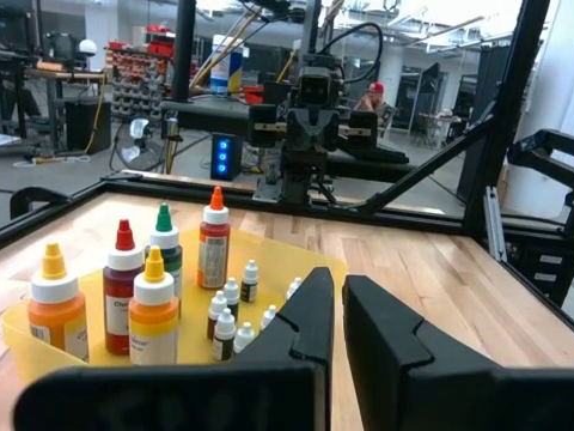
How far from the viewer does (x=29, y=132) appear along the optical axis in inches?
141.12

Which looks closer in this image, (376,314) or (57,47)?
(376,314)

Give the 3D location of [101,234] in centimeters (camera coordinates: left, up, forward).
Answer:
(26.7, -2.7, 57.0)

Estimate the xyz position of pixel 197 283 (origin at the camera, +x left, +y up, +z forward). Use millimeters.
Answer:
(101, -77, 446)

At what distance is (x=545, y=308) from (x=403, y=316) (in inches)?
21.93

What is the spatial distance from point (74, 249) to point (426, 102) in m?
3.970

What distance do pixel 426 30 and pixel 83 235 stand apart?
4036 millimetres

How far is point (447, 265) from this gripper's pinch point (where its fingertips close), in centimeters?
54.1

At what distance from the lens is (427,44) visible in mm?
3753

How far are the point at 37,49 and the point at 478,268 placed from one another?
156.07 inches

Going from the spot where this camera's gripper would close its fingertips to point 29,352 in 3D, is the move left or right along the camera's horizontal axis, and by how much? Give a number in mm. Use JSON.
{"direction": "left", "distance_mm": 197}

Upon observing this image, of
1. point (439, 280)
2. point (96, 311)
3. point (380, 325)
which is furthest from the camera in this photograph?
point (439, 280)

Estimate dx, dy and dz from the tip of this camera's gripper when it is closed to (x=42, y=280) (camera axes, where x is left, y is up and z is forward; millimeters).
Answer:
(189, -26, 172)

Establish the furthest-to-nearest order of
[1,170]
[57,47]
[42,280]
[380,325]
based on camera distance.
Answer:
[57,47], [1,170], [42,280], [380,325]

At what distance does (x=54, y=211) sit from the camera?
0.601m

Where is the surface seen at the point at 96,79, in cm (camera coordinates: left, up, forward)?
(170.6, 121.7, 355.7)

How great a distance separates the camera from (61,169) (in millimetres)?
2971

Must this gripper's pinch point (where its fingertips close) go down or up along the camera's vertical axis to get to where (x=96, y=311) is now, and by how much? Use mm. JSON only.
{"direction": "down", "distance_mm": 70}

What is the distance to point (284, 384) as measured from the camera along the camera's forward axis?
0.035 m

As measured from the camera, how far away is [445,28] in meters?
3.684

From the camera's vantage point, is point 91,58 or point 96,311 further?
point 91,58

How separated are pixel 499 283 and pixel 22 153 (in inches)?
143.38

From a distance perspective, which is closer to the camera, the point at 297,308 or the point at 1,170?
the point at 297,308

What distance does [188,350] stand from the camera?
345mm

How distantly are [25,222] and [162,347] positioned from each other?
1.288ft

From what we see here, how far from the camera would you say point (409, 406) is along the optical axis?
0.058 metres

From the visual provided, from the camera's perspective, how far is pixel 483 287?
0.540 m
